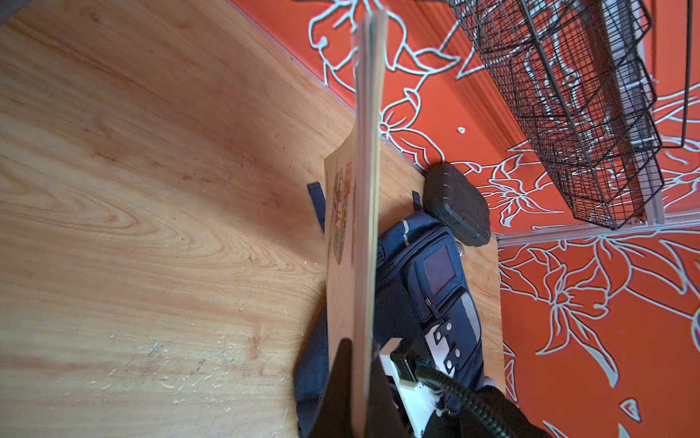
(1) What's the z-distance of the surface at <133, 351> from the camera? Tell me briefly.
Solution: 239 mm from the camera.
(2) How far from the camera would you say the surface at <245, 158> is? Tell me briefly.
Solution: About 349 mm.
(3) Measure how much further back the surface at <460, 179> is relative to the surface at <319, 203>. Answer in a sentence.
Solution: That's about 229 mm.
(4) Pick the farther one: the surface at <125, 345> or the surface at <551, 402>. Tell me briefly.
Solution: The surface at <551, 402>, by depth.
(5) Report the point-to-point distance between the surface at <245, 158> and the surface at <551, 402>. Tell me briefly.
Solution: Looks like 996 mm.
